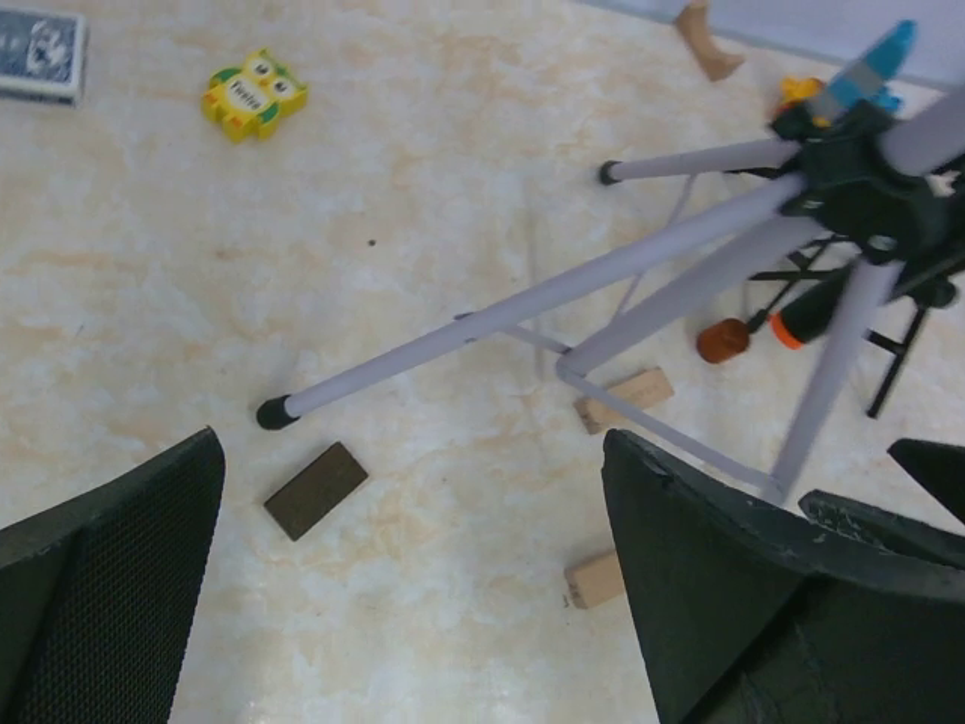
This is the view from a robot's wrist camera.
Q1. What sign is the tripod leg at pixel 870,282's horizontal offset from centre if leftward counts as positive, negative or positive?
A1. negative

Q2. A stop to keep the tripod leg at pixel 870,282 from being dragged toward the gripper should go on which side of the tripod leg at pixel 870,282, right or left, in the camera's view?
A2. left

